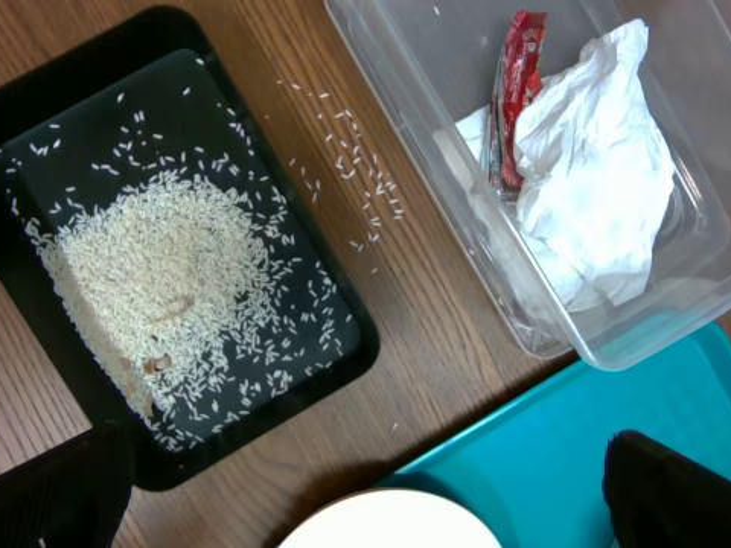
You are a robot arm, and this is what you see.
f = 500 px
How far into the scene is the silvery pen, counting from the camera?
I can't find the silvery pen in this picture.
Locate the napkin and estimate the distance from the camera (inches).
(599, 181), 12.8 inches
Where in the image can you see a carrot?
I don't see a carrot.
